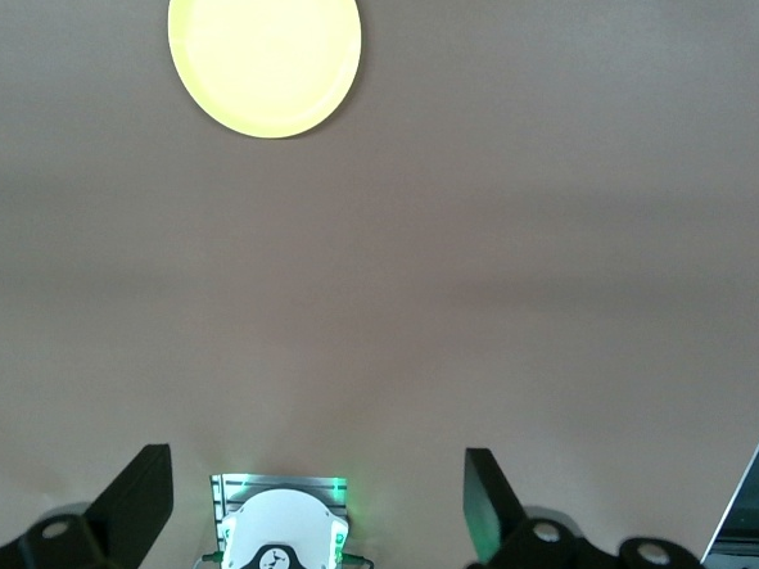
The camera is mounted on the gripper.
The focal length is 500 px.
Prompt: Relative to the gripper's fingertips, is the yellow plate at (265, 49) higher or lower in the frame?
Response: The yellow plate at (265, 49) is higher in the frame.

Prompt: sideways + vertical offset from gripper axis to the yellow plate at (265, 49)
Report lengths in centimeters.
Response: The gripper should go 7.7 centimeters to the left and 24.9 centimeters up.

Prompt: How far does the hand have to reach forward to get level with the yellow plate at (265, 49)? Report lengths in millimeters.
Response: That'd be 362 millimeters.

